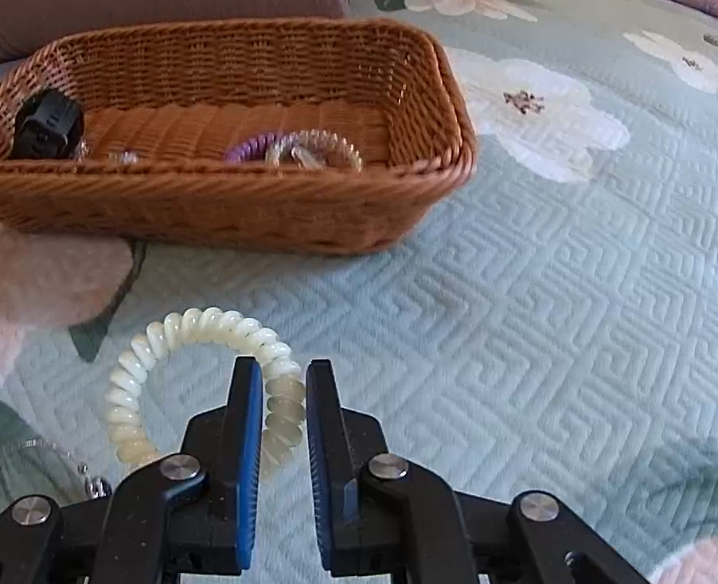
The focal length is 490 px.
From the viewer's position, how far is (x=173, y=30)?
0.292 metres

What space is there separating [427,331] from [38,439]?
6.71 inches

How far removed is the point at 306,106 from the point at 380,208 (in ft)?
0.513

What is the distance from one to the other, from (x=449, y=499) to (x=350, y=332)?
14.0 centimetres

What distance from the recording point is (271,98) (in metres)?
0.312

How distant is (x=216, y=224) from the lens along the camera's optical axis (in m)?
0.213

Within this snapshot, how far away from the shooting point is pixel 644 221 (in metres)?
0.270

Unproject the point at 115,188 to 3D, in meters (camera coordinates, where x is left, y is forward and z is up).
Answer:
(0.096, 0.174, 0.040)

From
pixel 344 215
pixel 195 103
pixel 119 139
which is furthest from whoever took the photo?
pixel 195 103

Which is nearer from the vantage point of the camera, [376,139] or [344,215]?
[344,215]

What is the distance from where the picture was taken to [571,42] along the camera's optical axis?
0.475 meters

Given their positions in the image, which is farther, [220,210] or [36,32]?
[36,32]

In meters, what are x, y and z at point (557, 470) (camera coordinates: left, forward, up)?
(-0.078, 0.170, -0.069)

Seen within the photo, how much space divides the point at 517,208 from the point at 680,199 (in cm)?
14.3

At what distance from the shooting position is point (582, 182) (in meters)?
0.290

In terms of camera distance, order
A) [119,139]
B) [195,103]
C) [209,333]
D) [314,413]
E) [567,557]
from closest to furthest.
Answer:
[567,557], [314,413], [209,333], [119,139], [195,103]

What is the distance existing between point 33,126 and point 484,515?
25.3 cm

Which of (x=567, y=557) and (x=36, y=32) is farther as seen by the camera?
(x=36, y=32)

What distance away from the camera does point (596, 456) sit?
0.174 metres

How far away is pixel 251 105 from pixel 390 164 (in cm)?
11.5

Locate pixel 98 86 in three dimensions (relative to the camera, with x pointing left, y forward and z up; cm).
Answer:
(19.4, 30.8, 15.5)

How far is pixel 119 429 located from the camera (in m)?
0.113

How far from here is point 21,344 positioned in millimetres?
189
